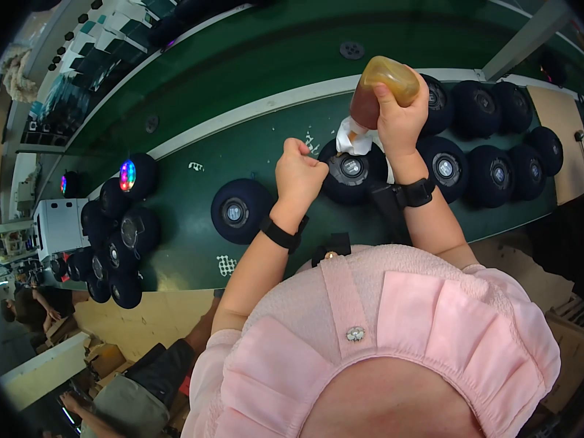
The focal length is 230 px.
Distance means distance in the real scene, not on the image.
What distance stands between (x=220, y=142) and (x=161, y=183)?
22.7cm

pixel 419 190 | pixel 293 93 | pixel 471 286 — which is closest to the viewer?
pixel 471 286

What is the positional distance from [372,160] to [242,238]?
0.934ft

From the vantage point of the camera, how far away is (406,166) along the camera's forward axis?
265mm

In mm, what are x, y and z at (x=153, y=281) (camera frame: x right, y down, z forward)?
(-463, 203, 623)

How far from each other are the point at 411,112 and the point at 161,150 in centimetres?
62.7

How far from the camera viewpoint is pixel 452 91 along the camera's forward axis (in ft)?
1.13

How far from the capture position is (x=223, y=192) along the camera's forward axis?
1.415ft

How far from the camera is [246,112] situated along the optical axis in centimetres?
49.2

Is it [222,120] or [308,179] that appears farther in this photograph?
[222,120]

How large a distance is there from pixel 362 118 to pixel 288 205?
15.7 cm

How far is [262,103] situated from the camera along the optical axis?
1.580ft

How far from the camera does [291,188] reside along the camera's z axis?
313 mm

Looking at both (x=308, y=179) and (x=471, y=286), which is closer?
(x=471, y=286)

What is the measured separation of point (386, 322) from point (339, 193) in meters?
0.27

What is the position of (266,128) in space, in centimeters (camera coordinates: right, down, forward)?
(-6.1, -21.0, 48.8)

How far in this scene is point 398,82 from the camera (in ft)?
0.65

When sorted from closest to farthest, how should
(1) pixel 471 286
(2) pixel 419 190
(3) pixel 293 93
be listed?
(1) pixel 471 286
(2) pixel 419 190
(3) pixel 293 93

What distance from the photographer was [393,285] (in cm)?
18.3

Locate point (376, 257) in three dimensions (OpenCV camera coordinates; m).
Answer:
(0.087, 0.040, 0.219)

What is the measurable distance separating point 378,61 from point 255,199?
1.053ft

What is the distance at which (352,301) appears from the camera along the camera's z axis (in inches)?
7.44
